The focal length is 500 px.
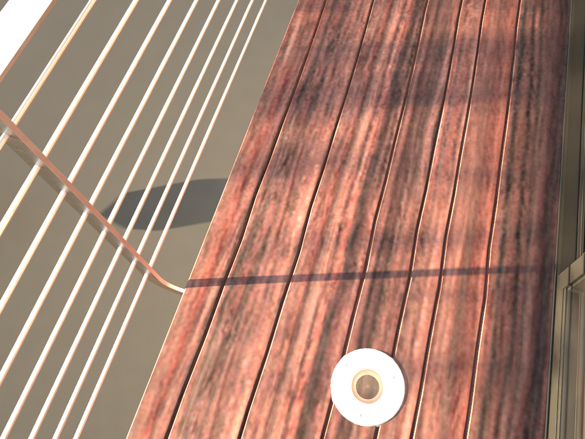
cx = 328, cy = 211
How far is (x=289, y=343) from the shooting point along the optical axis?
4.05 ft

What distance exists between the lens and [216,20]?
1292 cm

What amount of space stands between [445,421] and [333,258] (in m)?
0.47

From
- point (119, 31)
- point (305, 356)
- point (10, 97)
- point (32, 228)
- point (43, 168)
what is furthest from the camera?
point (10, 97)

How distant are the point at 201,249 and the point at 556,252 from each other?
938 millimetres

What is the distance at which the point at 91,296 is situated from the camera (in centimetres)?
1020

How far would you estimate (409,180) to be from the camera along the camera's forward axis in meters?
1.43

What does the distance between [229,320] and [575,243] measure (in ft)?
3.04

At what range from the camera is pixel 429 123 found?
1.52m

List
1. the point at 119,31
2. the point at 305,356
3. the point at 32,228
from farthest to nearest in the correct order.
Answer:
1. the point at 32,228
2. the point at 305,356
3. the point at 119,31

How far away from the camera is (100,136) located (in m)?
11.7

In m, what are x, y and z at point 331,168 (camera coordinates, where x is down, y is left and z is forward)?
(-0.13, -0.01, 1.46)

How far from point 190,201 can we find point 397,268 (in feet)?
33.3

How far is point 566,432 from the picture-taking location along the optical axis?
1.06 meters

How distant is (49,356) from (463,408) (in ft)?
34.7

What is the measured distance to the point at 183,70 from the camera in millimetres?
1182

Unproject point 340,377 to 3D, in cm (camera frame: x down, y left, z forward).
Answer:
(39, -3, 120)

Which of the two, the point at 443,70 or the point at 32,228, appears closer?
the point at 443,70

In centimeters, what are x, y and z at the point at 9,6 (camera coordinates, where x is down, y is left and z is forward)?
(-28, 44, 69)

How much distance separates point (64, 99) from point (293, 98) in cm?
1246

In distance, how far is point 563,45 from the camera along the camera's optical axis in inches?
64.9

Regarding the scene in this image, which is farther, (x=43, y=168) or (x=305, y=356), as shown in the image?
(x=305, y=356)
